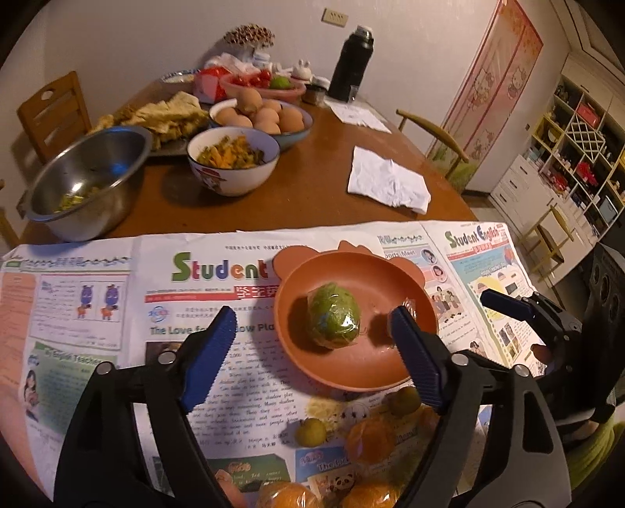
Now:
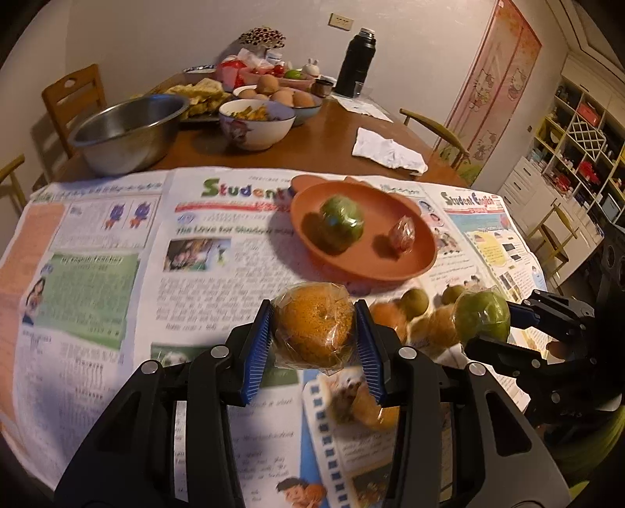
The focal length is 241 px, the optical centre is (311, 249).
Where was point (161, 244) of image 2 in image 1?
[137, 346]
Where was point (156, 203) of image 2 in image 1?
[125, 286]
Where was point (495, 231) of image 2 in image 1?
[499, 271]
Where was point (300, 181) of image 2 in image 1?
[286, 258]
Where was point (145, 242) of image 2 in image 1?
[120, 343]
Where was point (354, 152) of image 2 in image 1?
[350, 188]
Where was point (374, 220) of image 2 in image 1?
[370, 299]
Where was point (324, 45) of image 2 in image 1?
[316, 43]
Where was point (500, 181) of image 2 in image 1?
[497, 178]
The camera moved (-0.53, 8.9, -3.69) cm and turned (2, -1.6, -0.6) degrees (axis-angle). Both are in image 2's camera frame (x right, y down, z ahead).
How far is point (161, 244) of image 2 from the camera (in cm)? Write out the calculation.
In image 1: (137, 346)
Lens distortion: too large to triangulate
Estimated depth: about 18.6 cm
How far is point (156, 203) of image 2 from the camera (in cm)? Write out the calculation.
In image 1: (125, 286)
Lens distortion: too large to triangulate
Estimated depth: about 21.4 cm
